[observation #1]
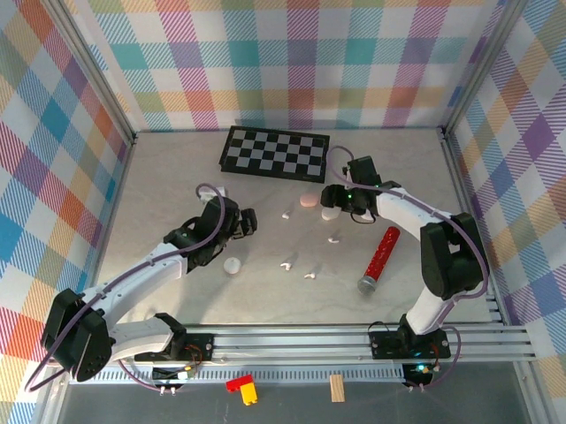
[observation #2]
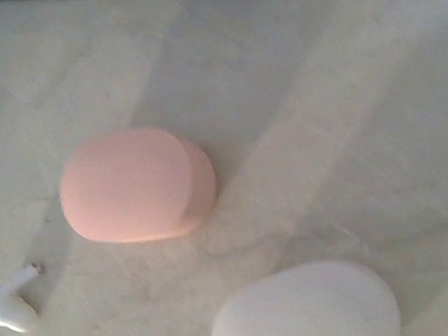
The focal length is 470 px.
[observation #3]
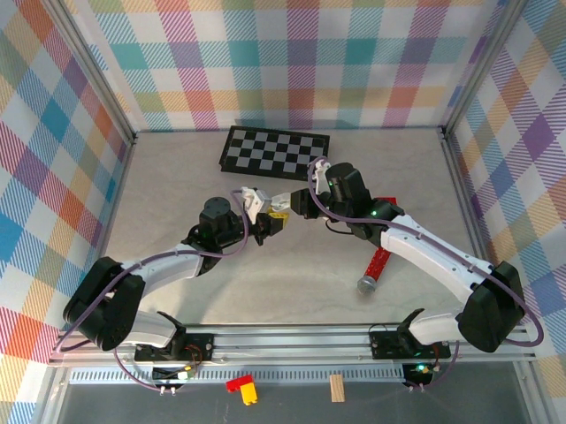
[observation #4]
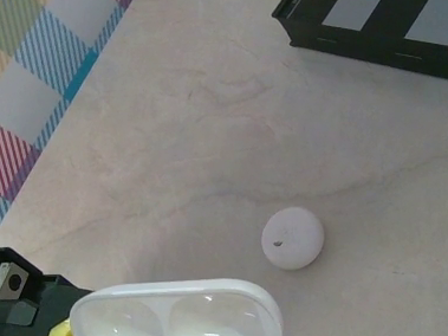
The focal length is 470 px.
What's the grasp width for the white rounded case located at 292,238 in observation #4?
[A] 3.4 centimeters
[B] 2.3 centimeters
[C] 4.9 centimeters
[C] 4.9 centimeters

